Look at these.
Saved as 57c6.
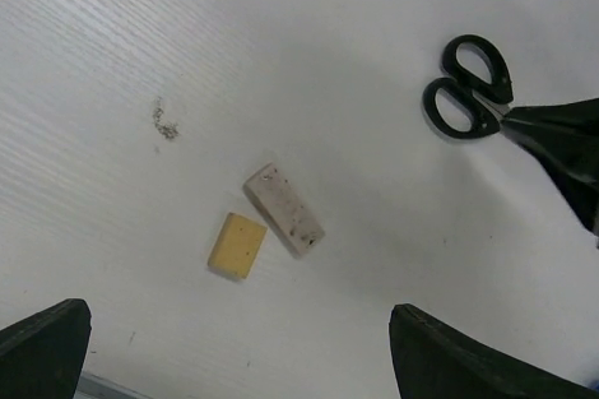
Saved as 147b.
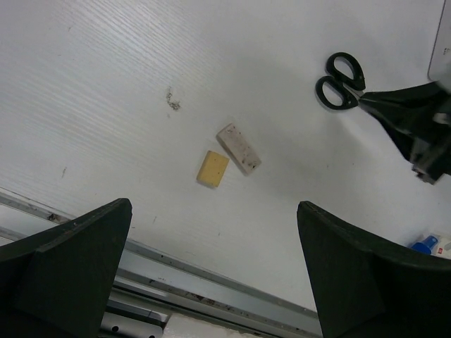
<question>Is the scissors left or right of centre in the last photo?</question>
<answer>right</answer>
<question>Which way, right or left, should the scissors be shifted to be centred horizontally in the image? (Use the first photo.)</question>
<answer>left</answer>
